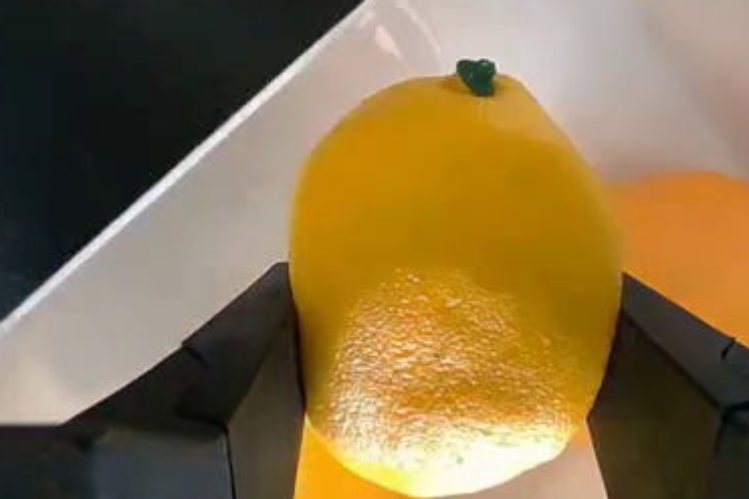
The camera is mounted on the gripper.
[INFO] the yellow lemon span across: 4.2 cm
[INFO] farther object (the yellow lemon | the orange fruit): The orange fruit
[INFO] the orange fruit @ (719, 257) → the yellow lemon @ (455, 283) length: 9.0 cm
